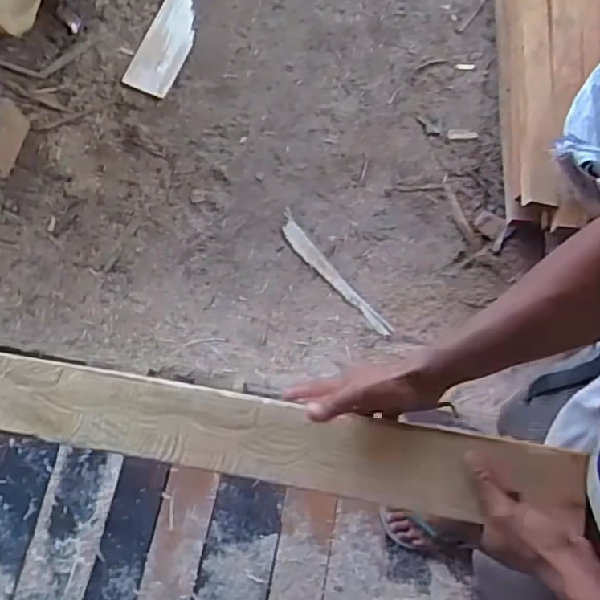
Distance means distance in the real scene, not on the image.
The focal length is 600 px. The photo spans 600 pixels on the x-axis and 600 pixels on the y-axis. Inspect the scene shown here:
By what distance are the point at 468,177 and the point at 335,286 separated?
0.505 meters

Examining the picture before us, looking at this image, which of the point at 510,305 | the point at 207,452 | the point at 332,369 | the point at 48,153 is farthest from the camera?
the point at 48,153

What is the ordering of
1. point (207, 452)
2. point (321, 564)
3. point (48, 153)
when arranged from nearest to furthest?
point (207, 452) → point (321, 564) → point (48, 153)

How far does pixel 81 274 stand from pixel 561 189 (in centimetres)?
132.4

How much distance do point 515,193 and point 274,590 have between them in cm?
115.8

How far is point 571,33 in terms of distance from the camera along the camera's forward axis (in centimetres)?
169.0

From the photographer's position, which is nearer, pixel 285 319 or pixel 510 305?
pixel 510 305

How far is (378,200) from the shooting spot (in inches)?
68.84

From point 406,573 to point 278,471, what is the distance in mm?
958

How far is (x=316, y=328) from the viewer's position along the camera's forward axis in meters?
1.634

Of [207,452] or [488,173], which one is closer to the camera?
[207,452]

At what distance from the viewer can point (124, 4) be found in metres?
1.841

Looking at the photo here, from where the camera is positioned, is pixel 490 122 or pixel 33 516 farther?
pixel 490 122

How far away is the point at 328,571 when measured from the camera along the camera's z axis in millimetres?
1402

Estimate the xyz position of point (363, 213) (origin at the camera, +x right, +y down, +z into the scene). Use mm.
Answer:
(184, -252, 1744)

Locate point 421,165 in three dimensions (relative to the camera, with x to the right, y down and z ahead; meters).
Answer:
(0.353, -0.390, 1.748)

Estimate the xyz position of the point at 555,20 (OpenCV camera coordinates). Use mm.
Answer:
(715, -783, 1689)

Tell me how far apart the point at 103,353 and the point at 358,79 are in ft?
3.615

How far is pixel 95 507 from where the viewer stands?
4.848ft

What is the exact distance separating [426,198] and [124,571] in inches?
49.60

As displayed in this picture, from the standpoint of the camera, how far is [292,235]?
1722mm

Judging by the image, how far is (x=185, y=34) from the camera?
1823mm

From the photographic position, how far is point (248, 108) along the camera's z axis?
5.834ft
